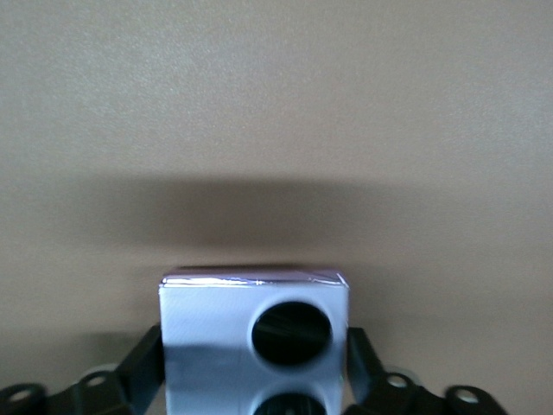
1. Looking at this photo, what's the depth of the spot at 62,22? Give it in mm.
120
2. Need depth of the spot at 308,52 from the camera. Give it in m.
0.136
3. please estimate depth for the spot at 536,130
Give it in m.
0.161
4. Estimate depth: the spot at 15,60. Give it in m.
0.120
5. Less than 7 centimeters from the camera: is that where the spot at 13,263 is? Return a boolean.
false
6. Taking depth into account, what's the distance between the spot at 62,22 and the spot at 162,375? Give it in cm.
14.5
